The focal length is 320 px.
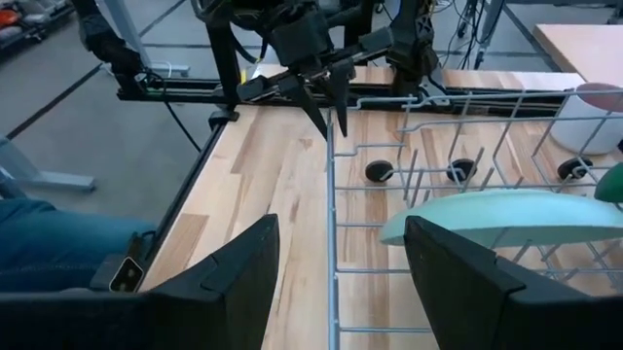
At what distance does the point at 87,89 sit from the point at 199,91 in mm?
2353

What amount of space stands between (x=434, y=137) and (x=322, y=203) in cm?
26.2

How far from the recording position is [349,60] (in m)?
0.330

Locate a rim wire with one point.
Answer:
(331, 242)

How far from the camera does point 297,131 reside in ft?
2.032

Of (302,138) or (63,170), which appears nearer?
(302,138)

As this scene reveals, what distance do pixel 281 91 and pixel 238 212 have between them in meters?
0.219

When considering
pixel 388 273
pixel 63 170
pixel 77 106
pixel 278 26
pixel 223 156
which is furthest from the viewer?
pixel 77 106

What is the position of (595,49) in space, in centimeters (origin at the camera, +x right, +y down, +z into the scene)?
(72.6, -33.3, 81.4)

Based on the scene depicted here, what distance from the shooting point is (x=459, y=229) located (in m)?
0.215

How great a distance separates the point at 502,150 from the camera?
55.5 centimetres

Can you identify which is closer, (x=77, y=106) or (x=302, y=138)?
(x=302, y=138)

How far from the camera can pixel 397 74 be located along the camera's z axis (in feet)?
2.003

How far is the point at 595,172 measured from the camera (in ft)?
1.642

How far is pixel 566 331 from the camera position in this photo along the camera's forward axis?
0.047 meters

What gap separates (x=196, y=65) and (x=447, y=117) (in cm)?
233.6

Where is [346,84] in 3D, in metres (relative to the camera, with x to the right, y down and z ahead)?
(0.033, -0.100, 0.342)

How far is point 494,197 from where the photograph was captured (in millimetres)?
213
